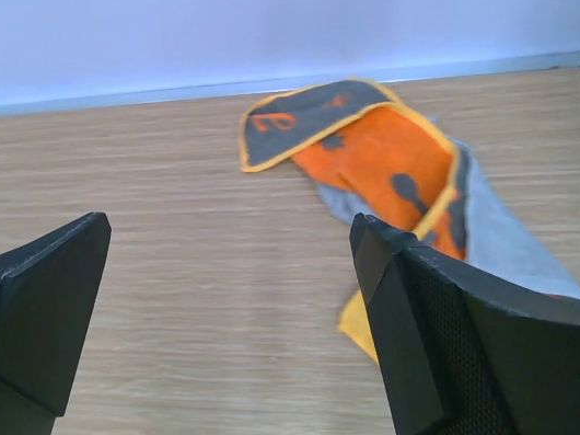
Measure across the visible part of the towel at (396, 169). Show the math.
Real span ≈ 33.3 cm
Edge pixels: (259, 100), (538, 242)
Span in the image = √((538 - 259)² + (242 - 100)²) = 313 px
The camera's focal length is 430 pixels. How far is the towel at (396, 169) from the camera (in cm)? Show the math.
Distance = focal length · real span / span in the image = 430 · 33.3 / 313 = 45.7 cm
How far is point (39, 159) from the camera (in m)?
0.58
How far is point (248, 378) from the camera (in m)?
0.39
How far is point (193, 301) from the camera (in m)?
0.44
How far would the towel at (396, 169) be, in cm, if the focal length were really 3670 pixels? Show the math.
Distance = focal length · real span / span in the image = 3670 · 33.3 / 313 = 390.5 cm
